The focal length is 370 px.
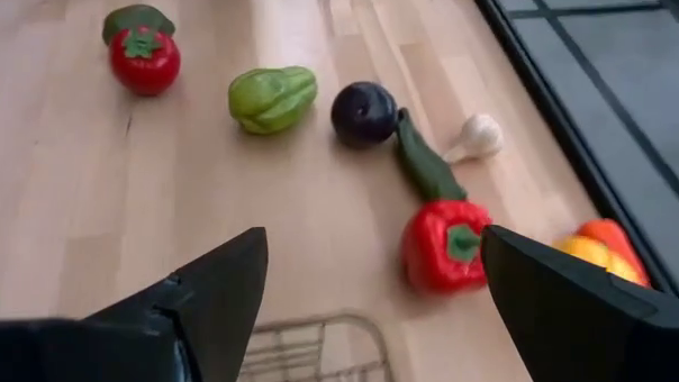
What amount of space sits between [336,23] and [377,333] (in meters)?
0.406

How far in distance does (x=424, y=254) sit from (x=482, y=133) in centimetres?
16.9

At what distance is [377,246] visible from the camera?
347mm

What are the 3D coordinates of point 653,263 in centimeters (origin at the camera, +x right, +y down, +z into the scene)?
(30.5, 7.0, 35.3)

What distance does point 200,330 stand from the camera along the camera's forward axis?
0.066 metres

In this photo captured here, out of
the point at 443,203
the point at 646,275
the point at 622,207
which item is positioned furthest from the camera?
the point at 622,207

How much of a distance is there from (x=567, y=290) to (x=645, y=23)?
3.006 metres

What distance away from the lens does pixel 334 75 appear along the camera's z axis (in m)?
0.449

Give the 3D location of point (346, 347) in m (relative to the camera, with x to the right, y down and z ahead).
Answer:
(0.006, 0.130, 0.302)

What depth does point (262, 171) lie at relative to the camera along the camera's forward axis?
37.4 cm

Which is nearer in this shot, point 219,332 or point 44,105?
point 219,332

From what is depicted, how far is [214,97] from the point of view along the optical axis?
1.362 feet

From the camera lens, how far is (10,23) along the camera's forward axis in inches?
17.53

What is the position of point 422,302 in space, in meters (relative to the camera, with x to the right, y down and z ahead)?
(0.074, 0.100, 0.325)

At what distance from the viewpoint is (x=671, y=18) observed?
2.253 meters

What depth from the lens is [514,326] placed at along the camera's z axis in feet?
0.286

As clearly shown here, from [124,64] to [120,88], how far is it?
55mm

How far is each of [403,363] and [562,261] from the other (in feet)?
0.836

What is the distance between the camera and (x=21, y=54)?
42.1 cm

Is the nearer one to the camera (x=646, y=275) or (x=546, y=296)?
(x=546, y=296)

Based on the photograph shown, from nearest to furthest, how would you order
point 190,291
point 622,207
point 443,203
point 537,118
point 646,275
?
point 190,291, point 443,203, point 646,275, point 622,207, point 537,118

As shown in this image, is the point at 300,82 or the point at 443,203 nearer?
the point at 443,203

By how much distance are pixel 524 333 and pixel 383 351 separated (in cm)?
24.0
